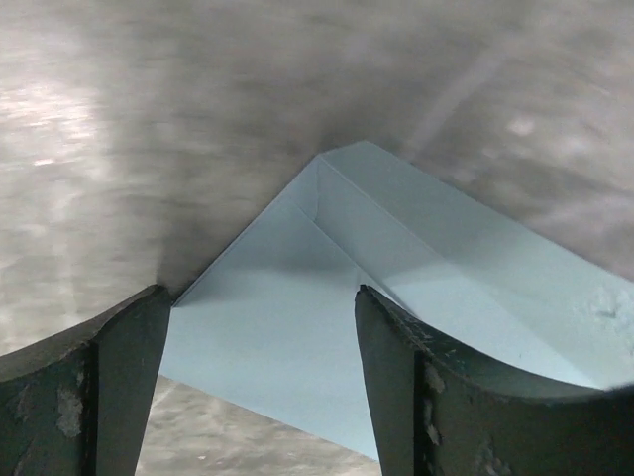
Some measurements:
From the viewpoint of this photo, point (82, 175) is 116 mm away.
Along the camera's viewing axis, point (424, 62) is 115 mm out.
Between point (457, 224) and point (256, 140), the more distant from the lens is point (457, 224).
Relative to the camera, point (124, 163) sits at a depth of 116 mm.
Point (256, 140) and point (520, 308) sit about 126 mm from each other.
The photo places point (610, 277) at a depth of 177 mm.
